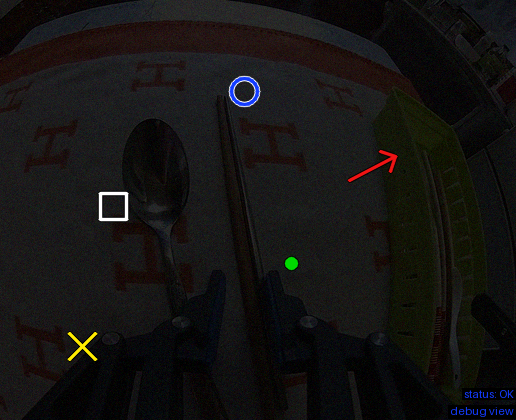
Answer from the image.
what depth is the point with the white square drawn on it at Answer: 0.123 meters
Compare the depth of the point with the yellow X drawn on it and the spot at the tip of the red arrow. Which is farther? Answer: The spot at the tip of the red arrow
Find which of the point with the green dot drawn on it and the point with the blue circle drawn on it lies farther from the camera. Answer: The point with the blue circle drawn on it
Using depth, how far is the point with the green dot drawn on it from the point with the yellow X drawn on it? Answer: 0.141 meters
